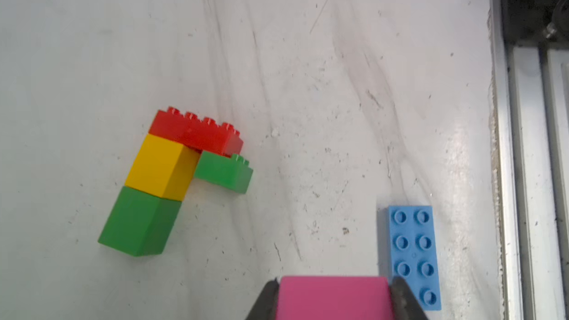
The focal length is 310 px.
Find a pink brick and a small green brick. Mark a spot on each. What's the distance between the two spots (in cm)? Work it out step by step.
Pink brick: at (336, 316), depth ≈ 7.4 cm
Small green brick: at (223, 172), depth ≈ 22.3 cm
Offset across the image ≈ 7.6 cm
Depth offset = 22.3 - 7.4 = 14.9 cm
Straight-line distance = sqrt(offset across the image^2 + depth offset^2) = sqrt(7.6^2 + 14.9^2) = 16.7 cm
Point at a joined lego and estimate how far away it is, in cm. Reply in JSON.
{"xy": [173, 169], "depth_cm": 22.4}
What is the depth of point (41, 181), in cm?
25.7
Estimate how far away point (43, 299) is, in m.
0.230
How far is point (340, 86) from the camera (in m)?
0.273
